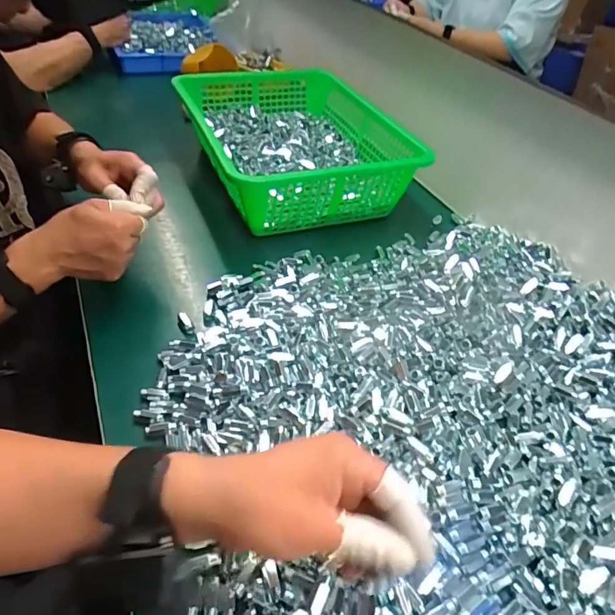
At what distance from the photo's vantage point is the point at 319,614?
335 millimetres

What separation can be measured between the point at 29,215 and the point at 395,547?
56.8cm

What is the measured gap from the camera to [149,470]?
297 millimetres

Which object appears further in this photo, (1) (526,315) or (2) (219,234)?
(2) (219,234)

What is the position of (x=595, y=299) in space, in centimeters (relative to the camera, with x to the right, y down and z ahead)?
(33.6, -0.9, 57.3)

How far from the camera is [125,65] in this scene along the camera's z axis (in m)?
1.208

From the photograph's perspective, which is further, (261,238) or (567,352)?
(261,238)

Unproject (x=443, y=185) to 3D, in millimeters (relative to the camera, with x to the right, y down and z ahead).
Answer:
(223, -200, 808)

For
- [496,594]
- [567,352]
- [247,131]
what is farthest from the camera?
[247,131]

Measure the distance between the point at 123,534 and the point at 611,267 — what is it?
0.663m

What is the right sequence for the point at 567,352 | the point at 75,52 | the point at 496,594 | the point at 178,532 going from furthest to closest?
the point at 75,52, the point at 567,352, the point at 496,594, the point at 178,532

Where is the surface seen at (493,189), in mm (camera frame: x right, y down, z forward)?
(288, -182, 763)

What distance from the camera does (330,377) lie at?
0.496 metres

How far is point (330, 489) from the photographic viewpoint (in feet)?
0.926

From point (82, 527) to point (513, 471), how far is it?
354mm

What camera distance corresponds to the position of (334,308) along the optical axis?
576 mm

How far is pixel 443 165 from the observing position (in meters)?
0.832

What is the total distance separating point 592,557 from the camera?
0.380 meters

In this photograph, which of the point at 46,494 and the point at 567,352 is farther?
the point at 567,352

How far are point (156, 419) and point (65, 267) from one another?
0.605 feet

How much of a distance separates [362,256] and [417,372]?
0.216m

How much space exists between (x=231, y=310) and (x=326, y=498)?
1.081ft

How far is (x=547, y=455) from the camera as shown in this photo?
1.520 ft
